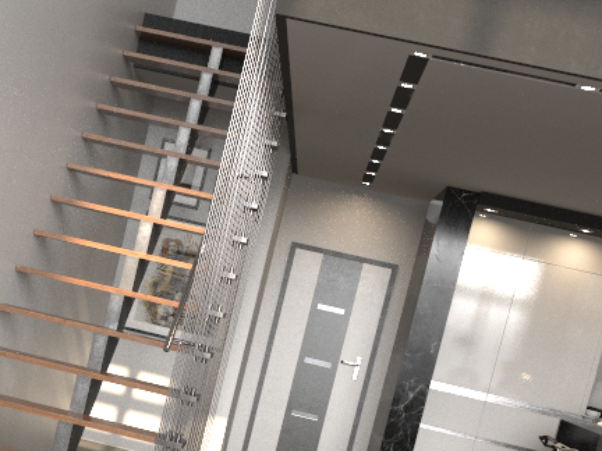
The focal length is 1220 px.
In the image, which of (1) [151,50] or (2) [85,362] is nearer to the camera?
(1) [151,50]

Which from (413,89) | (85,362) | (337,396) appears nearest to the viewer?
(413,89)

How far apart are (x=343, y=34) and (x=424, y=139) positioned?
2422mm

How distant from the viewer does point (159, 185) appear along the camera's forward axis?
7409 millimetres

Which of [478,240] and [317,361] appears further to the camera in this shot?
[317,361]

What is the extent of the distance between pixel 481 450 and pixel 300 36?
5189mm

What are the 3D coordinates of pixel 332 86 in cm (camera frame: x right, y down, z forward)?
(16, -73, 692)

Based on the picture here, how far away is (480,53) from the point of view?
18.1 feet

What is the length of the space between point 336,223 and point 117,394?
8.64 feet

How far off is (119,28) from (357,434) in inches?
184

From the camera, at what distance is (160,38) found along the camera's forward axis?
8804 mm

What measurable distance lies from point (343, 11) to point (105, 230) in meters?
4.09

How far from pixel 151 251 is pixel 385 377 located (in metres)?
4.37

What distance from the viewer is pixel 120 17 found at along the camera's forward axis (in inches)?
320

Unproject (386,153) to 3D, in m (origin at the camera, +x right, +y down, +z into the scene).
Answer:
(0.59, -0.48, 8.92)

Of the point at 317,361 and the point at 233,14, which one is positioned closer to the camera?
the point at 233,14

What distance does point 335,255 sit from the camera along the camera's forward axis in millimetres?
11250

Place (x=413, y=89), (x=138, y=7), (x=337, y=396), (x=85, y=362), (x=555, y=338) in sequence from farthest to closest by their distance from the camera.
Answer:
(x=337, y=396) > (x=555, y=338) > (x=85, y=362) > (x=138, y=7) > (x=413, y=89)

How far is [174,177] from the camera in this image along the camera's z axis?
25.1 feet

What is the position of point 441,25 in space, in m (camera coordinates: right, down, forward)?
(0.58, -0.83, 5.53)

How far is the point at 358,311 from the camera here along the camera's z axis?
11.2 m

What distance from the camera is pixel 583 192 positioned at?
345 inches

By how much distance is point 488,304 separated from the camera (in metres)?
10.2
